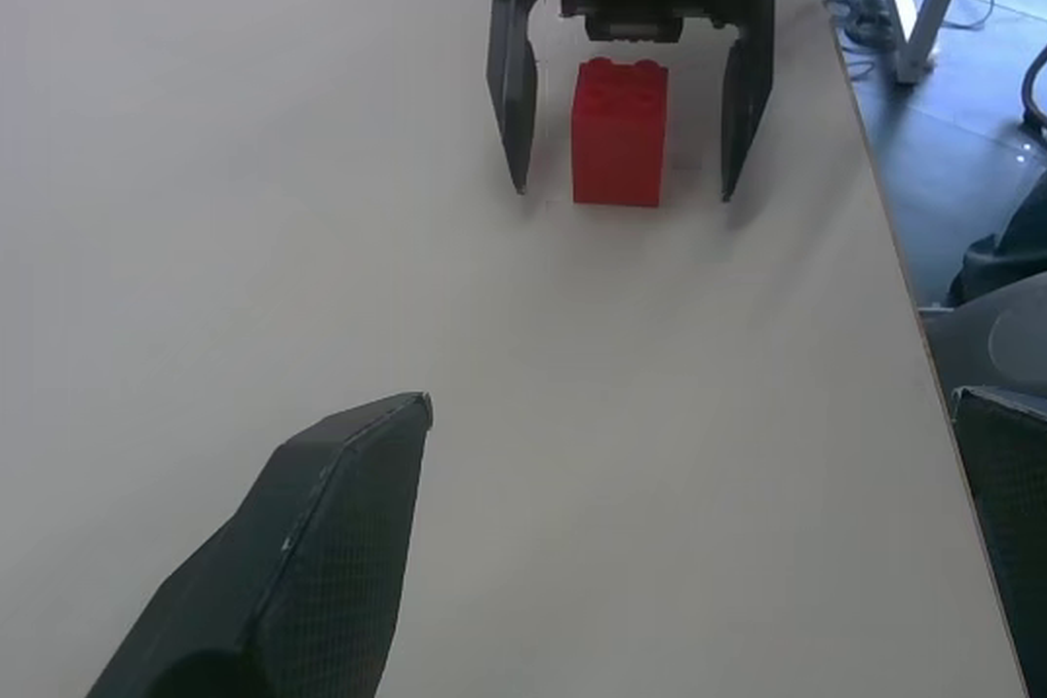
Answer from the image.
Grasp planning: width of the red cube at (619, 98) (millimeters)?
32
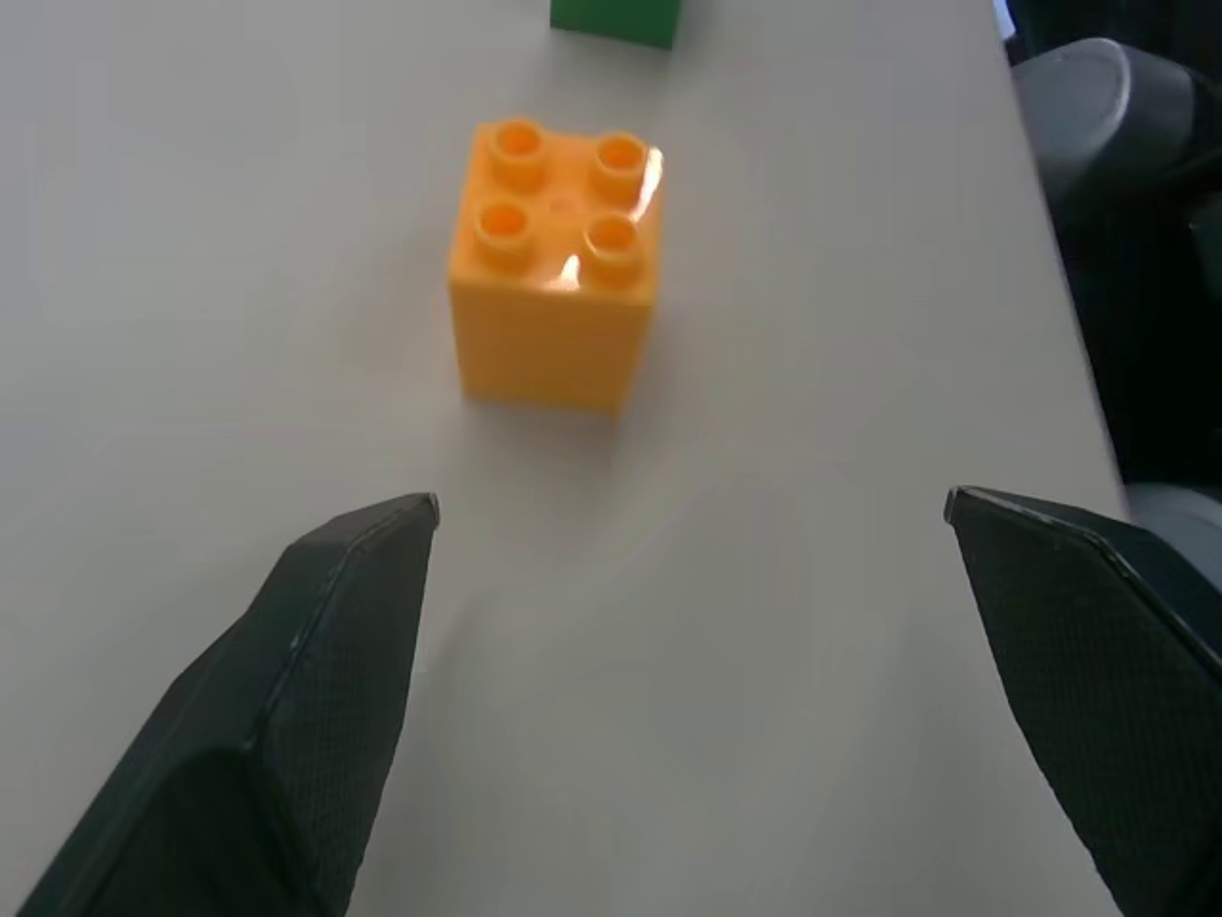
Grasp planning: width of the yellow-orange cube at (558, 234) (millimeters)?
30
